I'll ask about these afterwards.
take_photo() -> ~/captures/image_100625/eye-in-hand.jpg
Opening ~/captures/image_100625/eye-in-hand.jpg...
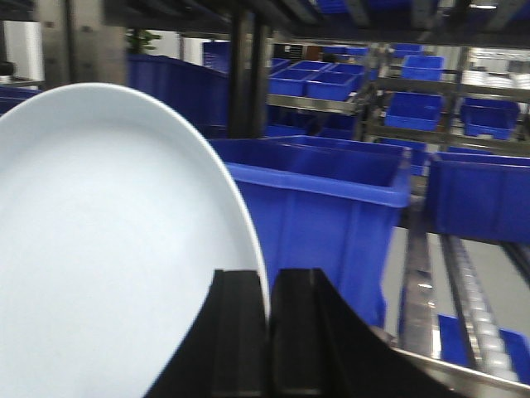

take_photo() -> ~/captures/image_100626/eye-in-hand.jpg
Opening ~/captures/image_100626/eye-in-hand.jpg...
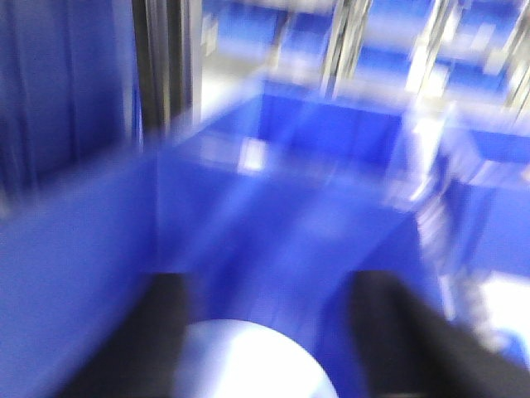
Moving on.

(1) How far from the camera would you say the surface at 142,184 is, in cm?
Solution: 49.7
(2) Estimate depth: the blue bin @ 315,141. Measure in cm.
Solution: 92.9
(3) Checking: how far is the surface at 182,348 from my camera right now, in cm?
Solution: 8.7
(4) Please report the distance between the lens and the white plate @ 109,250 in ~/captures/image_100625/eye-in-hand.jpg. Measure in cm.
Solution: 17.4
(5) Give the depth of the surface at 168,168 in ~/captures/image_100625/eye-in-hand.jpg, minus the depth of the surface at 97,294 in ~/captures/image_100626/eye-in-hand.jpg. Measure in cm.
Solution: -26.4
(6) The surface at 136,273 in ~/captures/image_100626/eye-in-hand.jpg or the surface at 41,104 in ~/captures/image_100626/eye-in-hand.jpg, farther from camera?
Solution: surface at 41,104 in ~/captures/image_100626/eye-in-hand.jpg
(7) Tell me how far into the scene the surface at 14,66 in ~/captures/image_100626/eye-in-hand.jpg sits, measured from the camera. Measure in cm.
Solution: 55.5
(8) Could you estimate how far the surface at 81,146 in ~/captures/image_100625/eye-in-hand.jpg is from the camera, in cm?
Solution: 18.4
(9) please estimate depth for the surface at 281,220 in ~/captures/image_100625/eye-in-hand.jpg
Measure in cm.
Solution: 46.8
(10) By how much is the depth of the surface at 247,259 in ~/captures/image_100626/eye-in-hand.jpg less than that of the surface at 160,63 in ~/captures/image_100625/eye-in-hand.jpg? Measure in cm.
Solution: 44.6
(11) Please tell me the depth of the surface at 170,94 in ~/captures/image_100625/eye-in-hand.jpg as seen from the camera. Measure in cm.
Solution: 103.0
